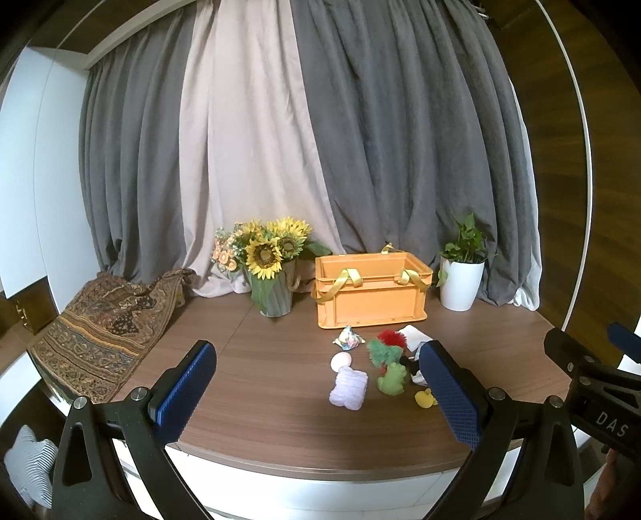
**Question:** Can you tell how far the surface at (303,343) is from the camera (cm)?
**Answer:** About 56.5 cm.

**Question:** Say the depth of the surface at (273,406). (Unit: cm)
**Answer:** Estimated at 38.6 cm.

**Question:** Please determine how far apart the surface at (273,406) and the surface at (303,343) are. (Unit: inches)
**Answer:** Estimated: 7.8 in.

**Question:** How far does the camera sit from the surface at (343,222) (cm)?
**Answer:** 79.9 cm.

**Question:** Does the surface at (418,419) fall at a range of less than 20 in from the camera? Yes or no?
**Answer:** yes

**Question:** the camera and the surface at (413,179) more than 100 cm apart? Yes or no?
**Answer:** no

